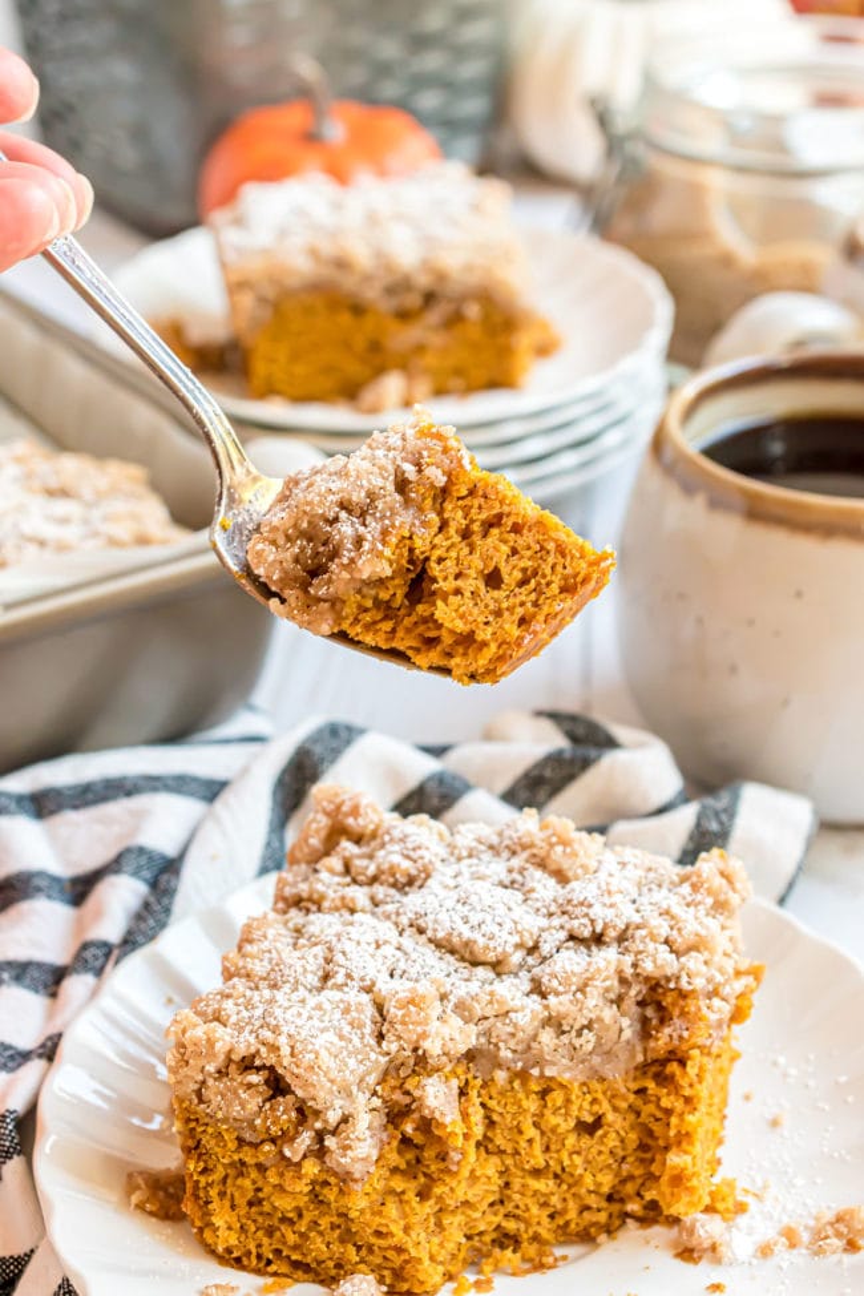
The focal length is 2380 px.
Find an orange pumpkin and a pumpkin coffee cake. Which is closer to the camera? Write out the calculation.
Orange pumpkin: pixel (313, 141), depth ≈ 70.5 cm
Pumpkin coffee cake: pixel (423, 554), depth ≈ 36.5 cm
Compare the depths: 36.5 < 70.5
Answer: pumpkin coffee cake
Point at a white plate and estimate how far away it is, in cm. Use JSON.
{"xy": [562, 289], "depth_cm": 62.7}
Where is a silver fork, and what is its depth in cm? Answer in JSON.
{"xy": [208, 415], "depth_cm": 39.2}
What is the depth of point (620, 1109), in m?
0.367
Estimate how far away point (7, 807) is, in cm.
44.6
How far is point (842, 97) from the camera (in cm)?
62.5
